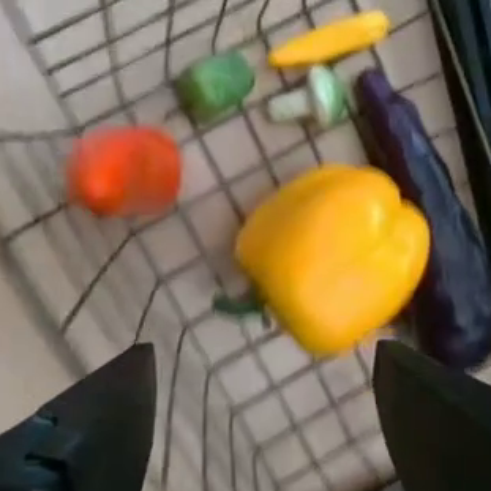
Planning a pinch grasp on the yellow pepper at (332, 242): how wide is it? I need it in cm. 7.2
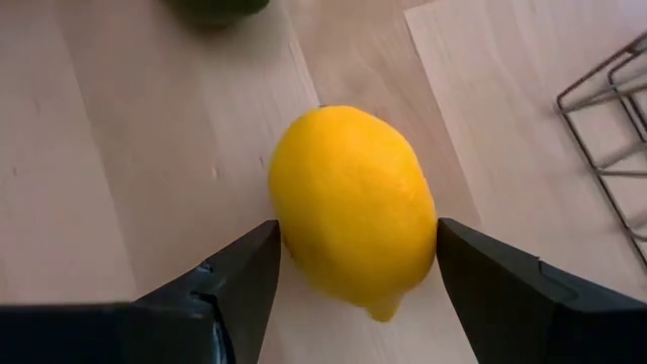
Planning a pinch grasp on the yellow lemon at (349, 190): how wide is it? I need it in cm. 5.8
